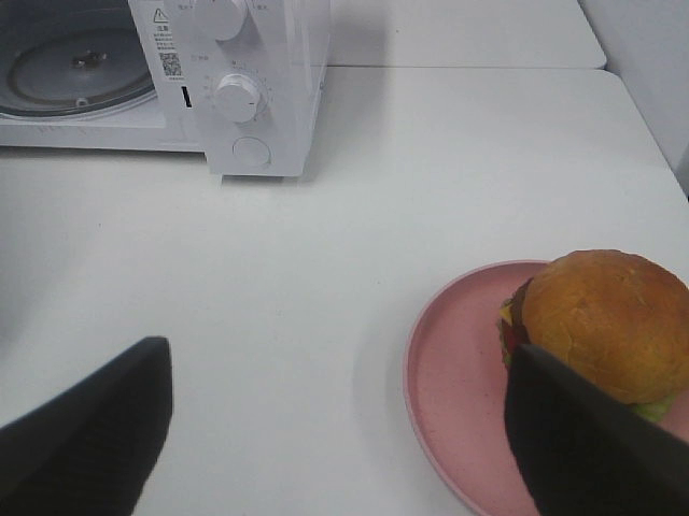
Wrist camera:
Quick check: fingertips to the burger at pixel (603,323), along the approach axis, how far? 0.156 metres
distance gripper fingertips→the pink plate at pixel (458,371)? 0.272 metres
What left-right shift would put the TCP in line with the burger at pixel (603,323)? right by 0.144 metres
